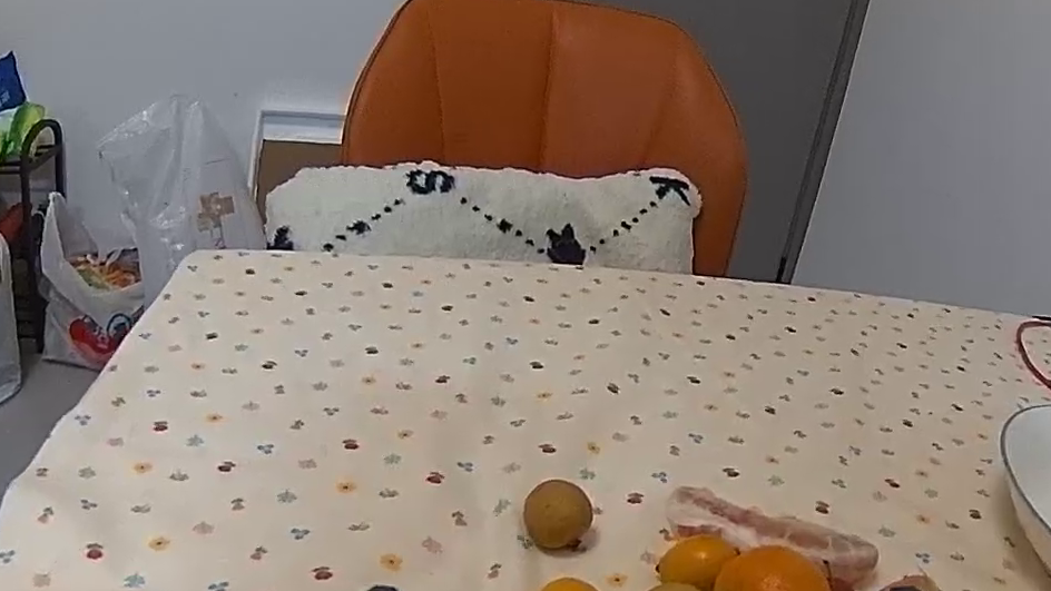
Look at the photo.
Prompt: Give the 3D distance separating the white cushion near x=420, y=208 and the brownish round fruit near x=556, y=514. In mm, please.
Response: The distance is about 557 mm.

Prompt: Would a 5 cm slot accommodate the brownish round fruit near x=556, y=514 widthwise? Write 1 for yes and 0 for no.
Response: 1

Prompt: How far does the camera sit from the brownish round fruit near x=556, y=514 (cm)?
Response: I'd say 30.9 cm.

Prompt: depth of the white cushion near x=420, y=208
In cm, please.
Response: I'd say 77.9 cm.

